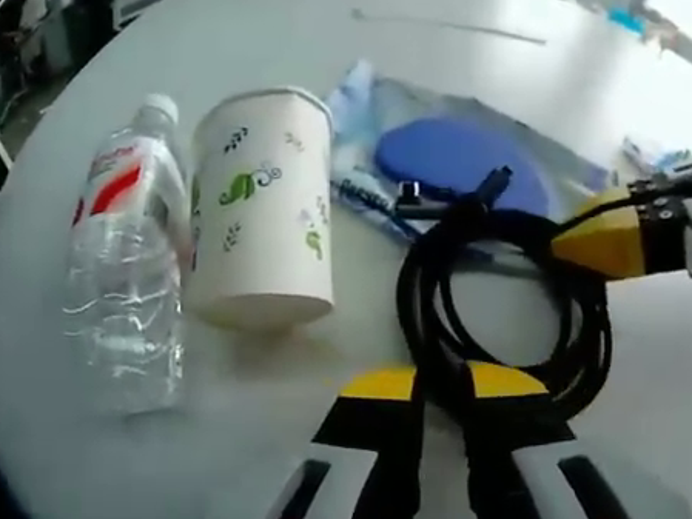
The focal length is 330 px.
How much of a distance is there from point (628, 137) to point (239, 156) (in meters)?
0.333

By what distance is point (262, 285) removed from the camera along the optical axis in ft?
0.317

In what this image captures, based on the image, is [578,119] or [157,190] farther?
[578,119]

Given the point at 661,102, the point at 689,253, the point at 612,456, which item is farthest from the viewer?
the point at 661,102

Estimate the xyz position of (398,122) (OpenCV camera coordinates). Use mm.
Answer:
(32, -90, 201)

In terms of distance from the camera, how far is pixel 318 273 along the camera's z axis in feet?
0.362

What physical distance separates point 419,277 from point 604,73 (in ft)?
1.601

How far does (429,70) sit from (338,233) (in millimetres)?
203

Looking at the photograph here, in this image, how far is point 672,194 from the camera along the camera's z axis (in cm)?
8.9

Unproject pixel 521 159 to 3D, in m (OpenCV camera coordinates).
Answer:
(0.112, -0.065, 0.182)

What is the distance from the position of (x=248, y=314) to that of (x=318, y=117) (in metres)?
0.082

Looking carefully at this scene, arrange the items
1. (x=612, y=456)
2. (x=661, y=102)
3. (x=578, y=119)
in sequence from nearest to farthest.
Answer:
(x=612, y=456) → (x=578, y=119) → (x=661, y=102)

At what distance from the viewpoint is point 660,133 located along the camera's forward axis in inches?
9.62

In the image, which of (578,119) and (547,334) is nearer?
(547,334)

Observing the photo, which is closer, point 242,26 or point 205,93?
point 205,93

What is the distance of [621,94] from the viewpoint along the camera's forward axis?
0.286 m

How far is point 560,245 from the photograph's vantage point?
0.127 m

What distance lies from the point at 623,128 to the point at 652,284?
0.211 m

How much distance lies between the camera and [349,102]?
199mm

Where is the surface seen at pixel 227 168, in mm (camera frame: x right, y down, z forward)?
(-44, -30, 109)

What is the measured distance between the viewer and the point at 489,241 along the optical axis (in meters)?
0.153

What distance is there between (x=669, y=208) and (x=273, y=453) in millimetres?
192

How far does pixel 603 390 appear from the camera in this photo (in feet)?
0.382
